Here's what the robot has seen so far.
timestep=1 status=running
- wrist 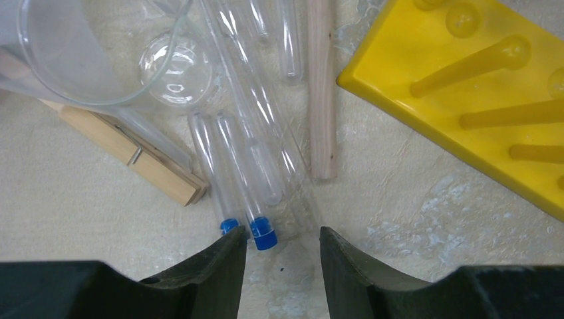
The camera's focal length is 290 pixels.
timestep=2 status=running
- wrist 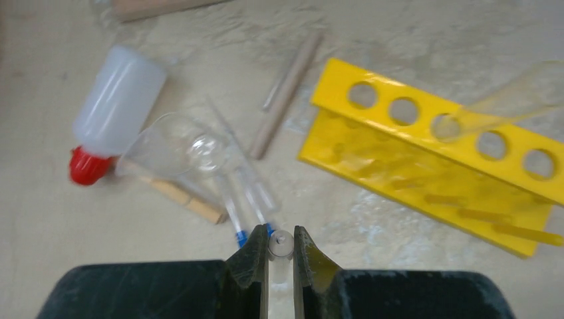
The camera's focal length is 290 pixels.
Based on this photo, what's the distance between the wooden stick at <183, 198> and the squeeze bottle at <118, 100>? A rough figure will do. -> Around 12cm
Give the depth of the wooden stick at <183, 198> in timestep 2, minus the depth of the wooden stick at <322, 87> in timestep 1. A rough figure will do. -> 14cm
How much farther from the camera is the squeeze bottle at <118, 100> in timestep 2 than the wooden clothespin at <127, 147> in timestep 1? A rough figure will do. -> 13cm
